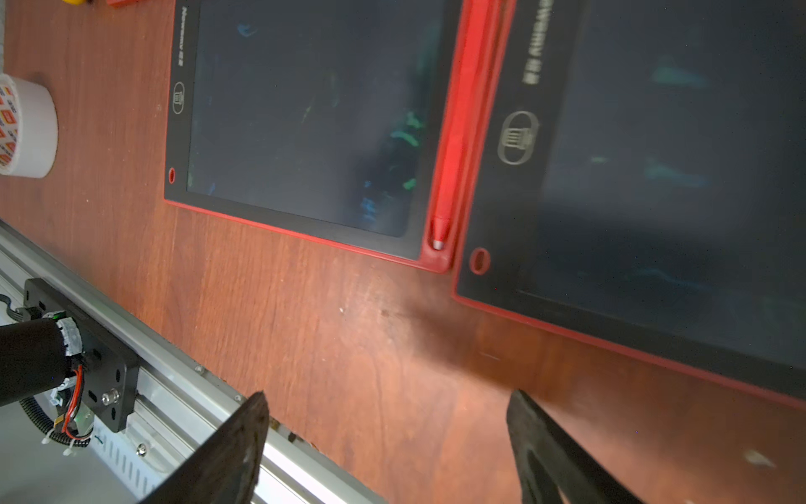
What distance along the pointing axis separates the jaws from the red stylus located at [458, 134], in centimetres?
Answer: 7.6 cm
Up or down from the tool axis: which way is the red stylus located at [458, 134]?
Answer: Up
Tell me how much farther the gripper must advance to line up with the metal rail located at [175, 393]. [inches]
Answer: 3.5 in
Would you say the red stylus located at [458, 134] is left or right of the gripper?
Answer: Right
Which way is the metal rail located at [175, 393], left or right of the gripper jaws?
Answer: Left
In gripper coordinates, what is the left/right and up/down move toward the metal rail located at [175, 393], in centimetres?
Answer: 17.4 cm left and 11.0 cm down
